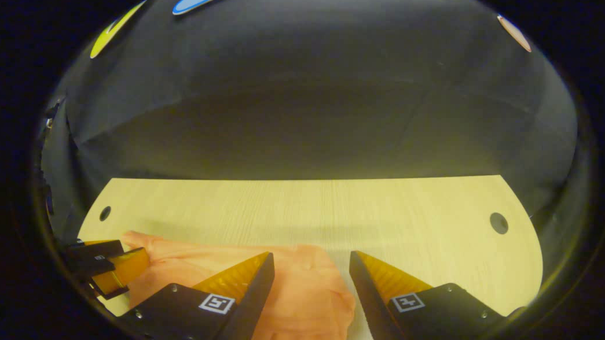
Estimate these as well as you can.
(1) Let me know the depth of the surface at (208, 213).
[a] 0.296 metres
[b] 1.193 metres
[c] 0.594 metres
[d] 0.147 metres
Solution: a
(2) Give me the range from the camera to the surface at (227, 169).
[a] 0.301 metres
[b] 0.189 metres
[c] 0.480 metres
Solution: a
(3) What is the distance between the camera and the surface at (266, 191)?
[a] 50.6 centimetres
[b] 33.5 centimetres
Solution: b
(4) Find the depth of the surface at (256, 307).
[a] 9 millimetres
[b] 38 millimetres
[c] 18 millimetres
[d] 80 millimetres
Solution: d
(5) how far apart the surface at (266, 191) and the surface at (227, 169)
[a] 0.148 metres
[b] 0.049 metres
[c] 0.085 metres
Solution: c
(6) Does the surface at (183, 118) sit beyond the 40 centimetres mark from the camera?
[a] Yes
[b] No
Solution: b
